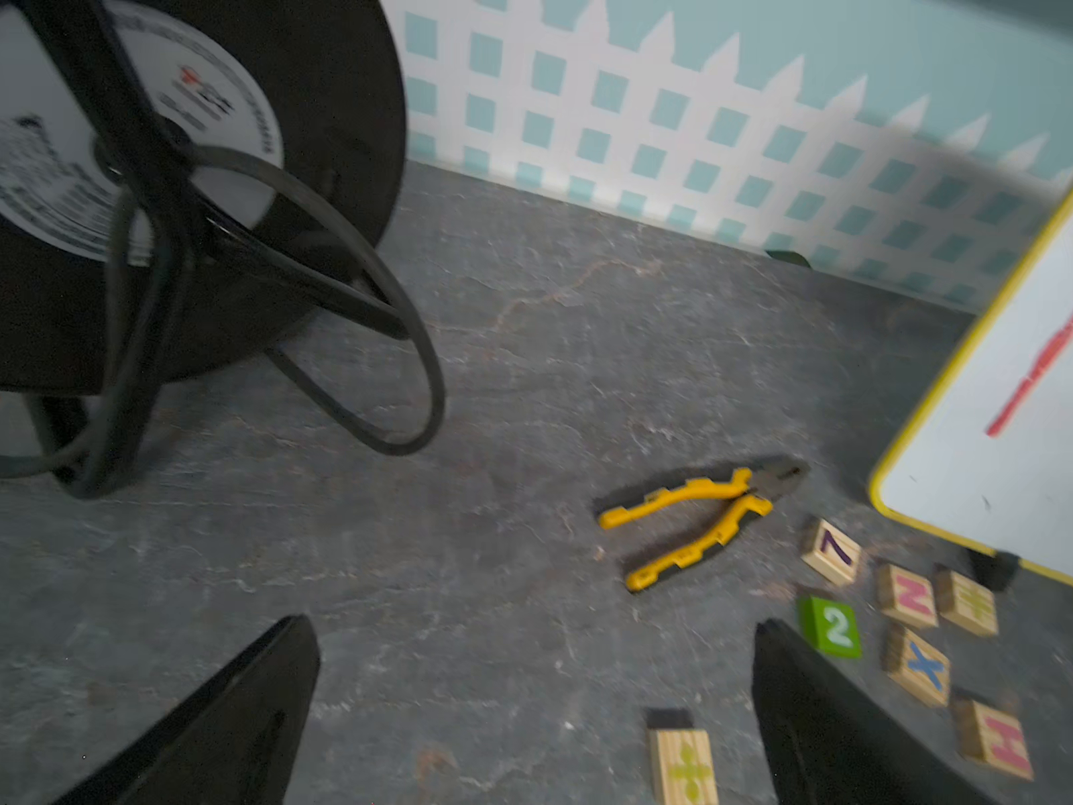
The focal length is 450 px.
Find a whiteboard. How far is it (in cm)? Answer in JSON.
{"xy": [1023, 465], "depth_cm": 30.2}
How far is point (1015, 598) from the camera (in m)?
0.34
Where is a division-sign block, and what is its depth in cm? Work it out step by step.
Pixel: (907, 602)
Opposite edges: (898, 620), (916, 574)
Size in the image = √((916 - 898)² + (620 - 574)²) = 49 px
Actual size ≈ 3.5 cm
Distance = focal length · actual size / size in the image = 450 · 3.5 / 49 = 32.1 cm
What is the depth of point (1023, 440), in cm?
29.6
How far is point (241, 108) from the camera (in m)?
0.19
